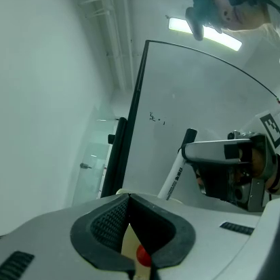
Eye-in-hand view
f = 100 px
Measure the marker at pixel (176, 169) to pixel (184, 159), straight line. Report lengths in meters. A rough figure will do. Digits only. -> 0.02
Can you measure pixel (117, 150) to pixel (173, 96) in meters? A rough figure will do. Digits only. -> 0.24
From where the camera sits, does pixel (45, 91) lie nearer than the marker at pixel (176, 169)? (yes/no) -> no
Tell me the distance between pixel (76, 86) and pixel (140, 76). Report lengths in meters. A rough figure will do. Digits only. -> 1.52
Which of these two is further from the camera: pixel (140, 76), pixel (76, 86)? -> pixel (76, 86)
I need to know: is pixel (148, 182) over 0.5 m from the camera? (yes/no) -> no
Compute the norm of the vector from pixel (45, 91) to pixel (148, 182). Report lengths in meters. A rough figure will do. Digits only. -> 1.39
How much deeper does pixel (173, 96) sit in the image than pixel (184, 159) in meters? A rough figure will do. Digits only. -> 0.16
